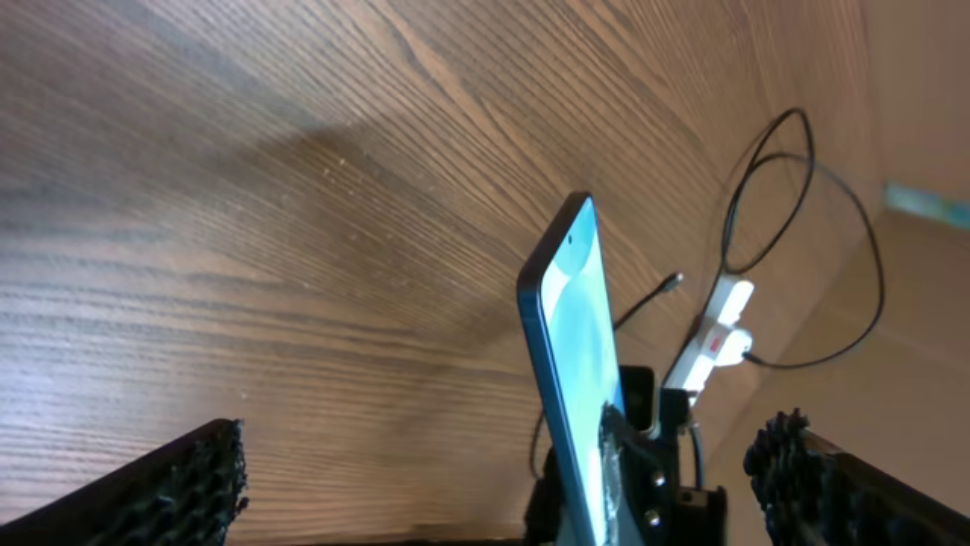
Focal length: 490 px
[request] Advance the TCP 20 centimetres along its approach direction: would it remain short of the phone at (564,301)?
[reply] No
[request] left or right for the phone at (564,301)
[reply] Right, no doubt.
